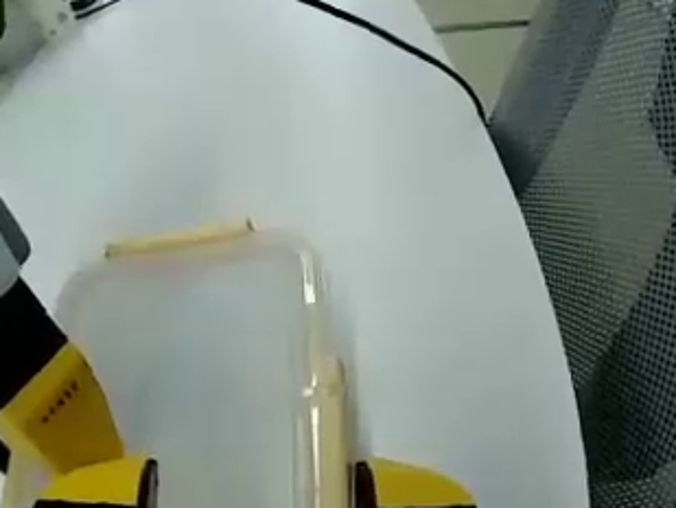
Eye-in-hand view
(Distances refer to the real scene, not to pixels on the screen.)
spatial distance point [160, 86] to point [644, 160]: 38.8 cm.
spatial distance point [77, 340] to point [596, 285]: 29.9 cm.
spatial distance point [348, 215] to point [285, 266]: 4.7 cm.
point [77, 340]-point [644, 160] closer to camera: Point [644, 160].
depth gap point [348, 215] vs point [274, 467]: 7.7 cm.
farther object (point [160, 86] | point [285, 266]): Point [160, 86].
point [596, 285] camera range: 23.5 cm.
